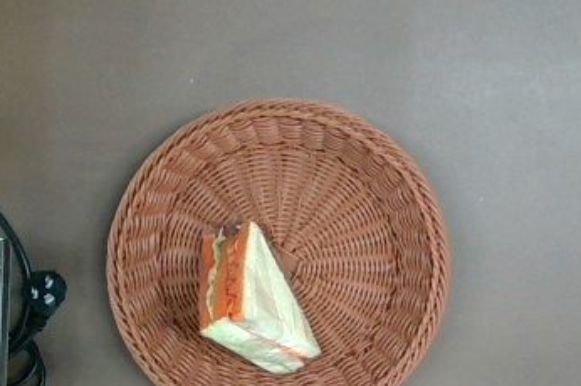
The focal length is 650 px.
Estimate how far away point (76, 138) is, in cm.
58.2
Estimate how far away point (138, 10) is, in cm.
56.7
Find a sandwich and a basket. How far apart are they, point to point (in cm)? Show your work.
Sandwich: at (254, 301), depth: about 49.8 cm
Basket: at (368, 177), depth: about 57.9 cm
Difference in the image plane: about 14.2 cm
Depth difference = 57.9 - 49.8 = 8.1 cm
Total distance = sqrt(difference in the image plane^2 + depth difference^2) = sqrt(14.2^2 + 8.1^2) = 16.3 cm
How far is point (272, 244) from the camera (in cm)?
58.5
